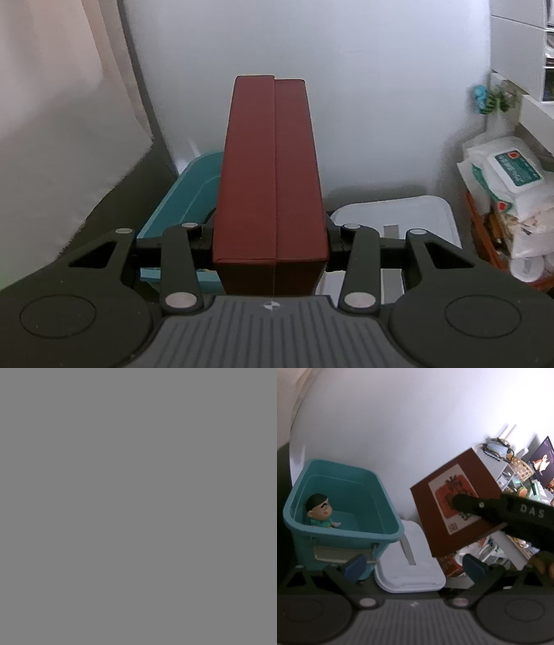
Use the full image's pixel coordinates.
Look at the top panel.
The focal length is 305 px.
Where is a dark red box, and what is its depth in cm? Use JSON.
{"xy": [274, 174], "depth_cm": 10.4}
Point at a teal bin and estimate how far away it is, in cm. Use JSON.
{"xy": [186, 191], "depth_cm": 47.1}
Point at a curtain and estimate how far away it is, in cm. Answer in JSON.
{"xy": [31, 48], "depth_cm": 30.6}
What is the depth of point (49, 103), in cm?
33.8
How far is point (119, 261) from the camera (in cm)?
6.8
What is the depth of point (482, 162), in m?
0.358
